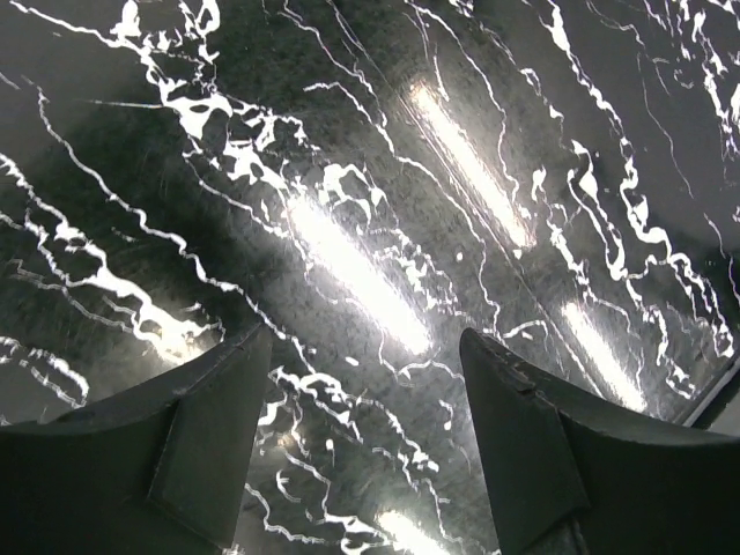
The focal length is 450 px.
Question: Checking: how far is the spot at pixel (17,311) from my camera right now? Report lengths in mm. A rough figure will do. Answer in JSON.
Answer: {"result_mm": 228}

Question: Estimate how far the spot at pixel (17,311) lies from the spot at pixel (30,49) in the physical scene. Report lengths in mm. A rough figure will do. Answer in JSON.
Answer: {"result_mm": 128}

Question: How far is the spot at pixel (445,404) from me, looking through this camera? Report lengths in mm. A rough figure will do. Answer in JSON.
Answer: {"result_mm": 330}

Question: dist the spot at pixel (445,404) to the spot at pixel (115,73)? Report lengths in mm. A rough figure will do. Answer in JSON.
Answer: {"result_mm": 287}

